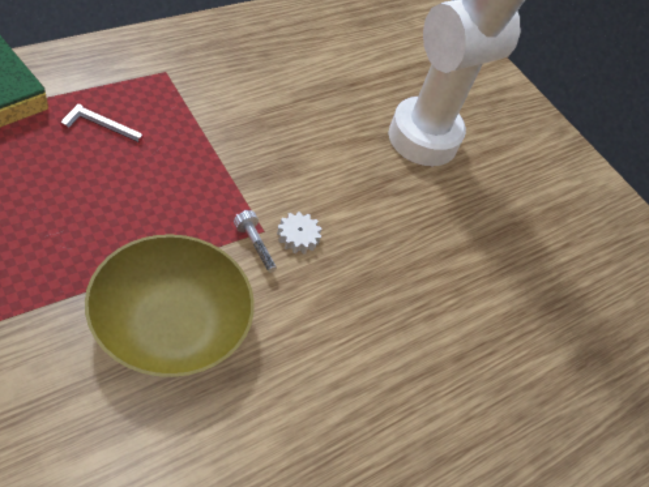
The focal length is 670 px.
**Relative to the spot at pixel 237,448, how far back does the bolt at 248,225 sit, in centimetres? Digits only.**
11.9

**How far is the spot at pixel 145,368 located from the bolt at 248,225, in centimetres? Digits only.**
18.5

**The gear at 299,233 is how far from the camera, in centimetres? Digits only.**
67.7

**depth from camera for the bowl at 169,306
(Unit: centimetres) Digits only.**
60.8

**Please determine whether the spot at pixel 592,452 is closer to the camera than the spot at pixel 560,4.**
Yes

